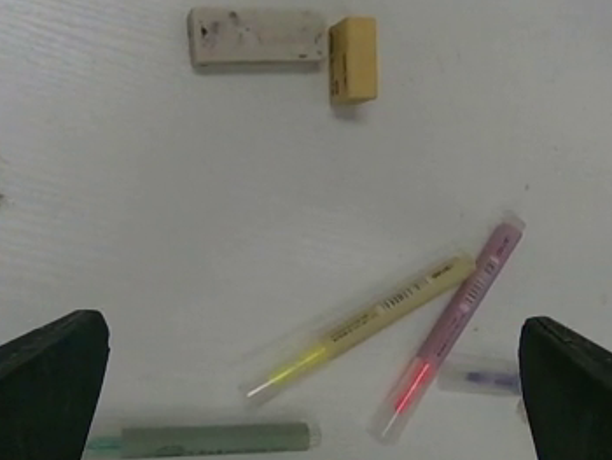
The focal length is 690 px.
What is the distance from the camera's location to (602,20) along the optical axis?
0.340 meters

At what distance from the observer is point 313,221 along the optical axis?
0.287 m

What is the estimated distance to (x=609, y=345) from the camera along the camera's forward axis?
34.7 centimetres

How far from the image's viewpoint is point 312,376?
289 mm

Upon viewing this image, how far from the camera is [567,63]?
333 mm

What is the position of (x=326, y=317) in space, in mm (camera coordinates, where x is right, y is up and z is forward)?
(9, -37, 290)

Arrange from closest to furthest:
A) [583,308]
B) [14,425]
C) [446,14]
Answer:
[14,425] → [446,14] → [583,308]

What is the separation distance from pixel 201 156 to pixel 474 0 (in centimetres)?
14.7

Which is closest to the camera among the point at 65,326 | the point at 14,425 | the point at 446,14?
the point at 14,425

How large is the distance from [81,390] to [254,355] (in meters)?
0.145

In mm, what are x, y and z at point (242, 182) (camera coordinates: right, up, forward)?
(-25, 19, 276)

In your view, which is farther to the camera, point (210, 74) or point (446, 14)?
point (446, 14)

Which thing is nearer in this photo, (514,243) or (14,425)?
(14,425)

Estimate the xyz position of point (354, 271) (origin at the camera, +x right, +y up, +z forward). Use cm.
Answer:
(2.1, -1.8, 29.4)

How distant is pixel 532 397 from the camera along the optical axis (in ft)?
0.446

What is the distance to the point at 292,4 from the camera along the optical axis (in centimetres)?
28.2

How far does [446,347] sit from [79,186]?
0.170m

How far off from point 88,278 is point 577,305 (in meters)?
0.234

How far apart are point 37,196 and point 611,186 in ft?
0.887

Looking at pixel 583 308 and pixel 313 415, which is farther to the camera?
pixel 583 308

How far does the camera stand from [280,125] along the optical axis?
28.1 cm

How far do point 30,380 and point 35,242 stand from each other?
145mm

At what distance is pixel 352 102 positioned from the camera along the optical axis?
11.11 inches
